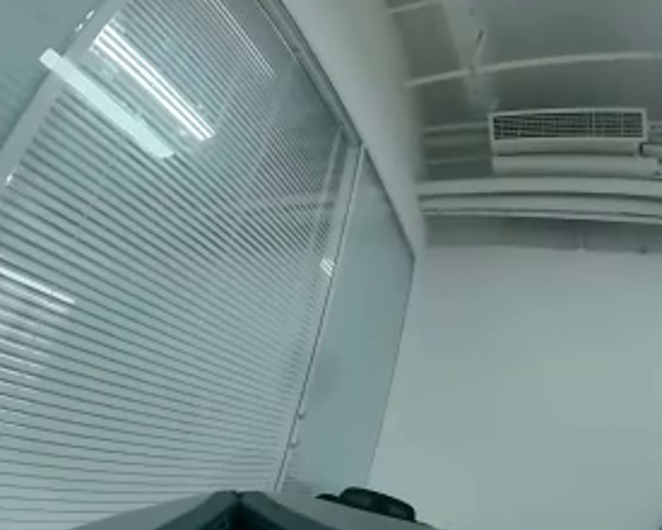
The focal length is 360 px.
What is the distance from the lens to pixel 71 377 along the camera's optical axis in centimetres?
49.1

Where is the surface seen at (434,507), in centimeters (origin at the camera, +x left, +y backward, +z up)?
(-61.1, -170.9, -124.3)

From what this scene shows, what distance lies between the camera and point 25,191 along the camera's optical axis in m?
0.435

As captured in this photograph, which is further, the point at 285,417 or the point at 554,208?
the point at 554,208

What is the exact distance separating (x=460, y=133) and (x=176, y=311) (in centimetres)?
215.3

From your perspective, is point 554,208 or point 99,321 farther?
point 554,208

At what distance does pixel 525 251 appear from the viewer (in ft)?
7.614

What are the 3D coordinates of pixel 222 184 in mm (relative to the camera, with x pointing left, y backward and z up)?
(250, -839, 198)

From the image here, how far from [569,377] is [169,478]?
211.6 cm

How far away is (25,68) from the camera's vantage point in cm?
41.5

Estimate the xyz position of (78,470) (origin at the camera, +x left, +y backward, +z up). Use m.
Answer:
(0.441, -0.480, -0.370)

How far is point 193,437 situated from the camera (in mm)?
740

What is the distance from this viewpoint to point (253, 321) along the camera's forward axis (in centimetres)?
94.4

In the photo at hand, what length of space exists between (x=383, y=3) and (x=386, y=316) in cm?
170.0

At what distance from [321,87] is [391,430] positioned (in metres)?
1.706

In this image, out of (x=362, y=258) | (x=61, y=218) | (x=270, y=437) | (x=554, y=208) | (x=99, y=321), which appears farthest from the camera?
(x=554, y=208)

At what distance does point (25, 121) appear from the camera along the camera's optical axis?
40.9 centimetres

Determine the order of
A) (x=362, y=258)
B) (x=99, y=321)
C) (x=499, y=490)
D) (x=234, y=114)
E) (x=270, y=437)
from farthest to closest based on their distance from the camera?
(x=499, y=490)
(x=362, y=258)
(x=270, y=437)
(x=234, y=114)
(x=99, y=321)

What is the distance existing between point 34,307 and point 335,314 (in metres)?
1.029

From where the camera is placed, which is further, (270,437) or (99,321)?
(270,437)

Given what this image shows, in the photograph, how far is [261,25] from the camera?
98.7 centimetres

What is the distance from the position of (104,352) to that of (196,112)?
0.563 metres

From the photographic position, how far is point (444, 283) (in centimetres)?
231.1
